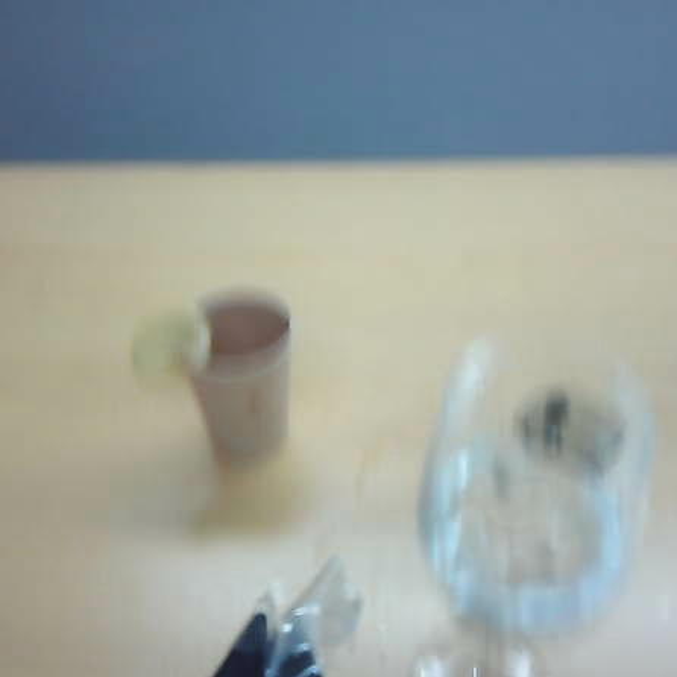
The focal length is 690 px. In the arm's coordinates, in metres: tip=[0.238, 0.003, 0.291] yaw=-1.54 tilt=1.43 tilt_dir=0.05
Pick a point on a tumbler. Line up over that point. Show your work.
Tumbler: at (243, 378)
Where the gripper would land: below the picture
Error right in the picture: about -0.064 m
Error up in the picture: about 0.266 m
Picture right, in the arm's axes = (cos(yaw), sin(yaw)) = (cos(-1.54), sin(-1.54)) = (0.031, -1.000)
Picture up, in the arm's axes = (-sin(yaw), cos(yaw)) = (1.000, 0.031)
Move = error right * picture right + error up * picture up = -0.064 * (0.031, -1.000) + 0.266 * (1.000, 0.031) = (0.264, 0.072) m
Goal = tip + move = (0.238, 0.003) + (0.264, 0.072) = (0.502, 0.075) m
Distance to move = sqrt(0.264^2 + 0.072^2) = 0.274 m
Lined up before moving (within 0.02 m)? 0.274 >= 0.02, so no
